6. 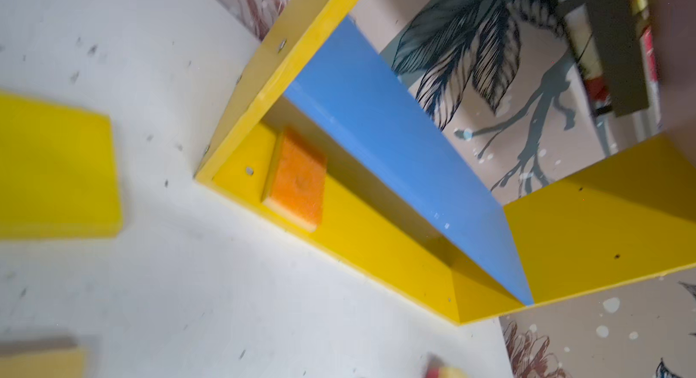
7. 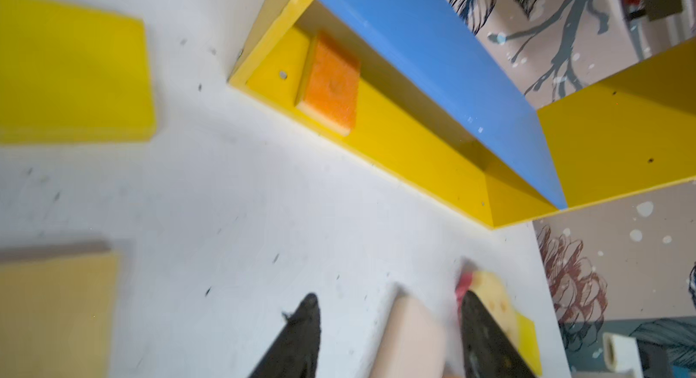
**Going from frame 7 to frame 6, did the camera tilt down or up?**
Up.

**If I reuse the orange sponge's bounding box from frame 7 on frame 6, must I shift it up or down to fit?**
Down.

